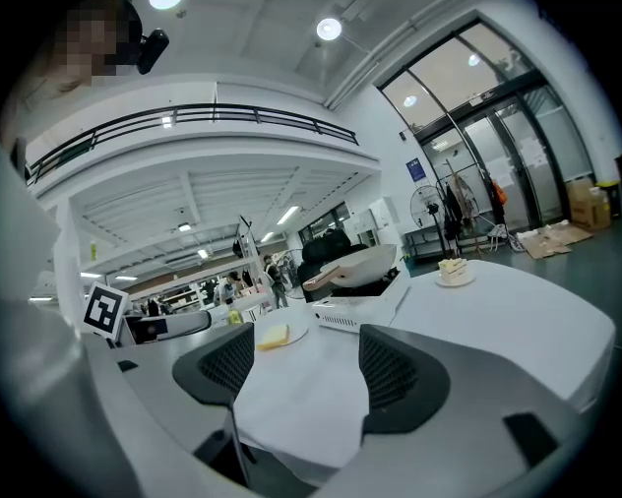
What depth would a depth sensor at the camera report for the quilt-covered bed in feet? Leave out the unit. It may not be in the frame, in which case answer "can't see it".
can't see it

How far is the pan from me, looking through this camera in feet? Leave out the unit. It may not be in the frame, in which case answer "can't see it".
1.3

